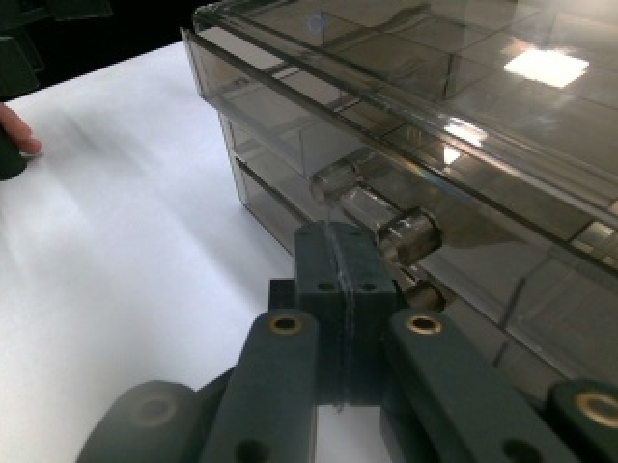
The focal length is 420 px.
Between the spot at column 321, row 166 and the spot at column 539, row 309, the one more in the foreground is the spot at column 539, row 309.
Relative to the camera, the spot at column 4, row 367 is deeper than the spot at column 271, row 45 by 0.064 m.
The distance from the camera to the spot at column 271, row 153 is 0.170 m.
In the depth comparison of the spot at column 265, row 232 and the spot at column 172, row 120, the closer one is the spot at column 265, row 232.
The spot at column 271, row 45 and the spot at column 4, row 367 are 0.178 m apart.
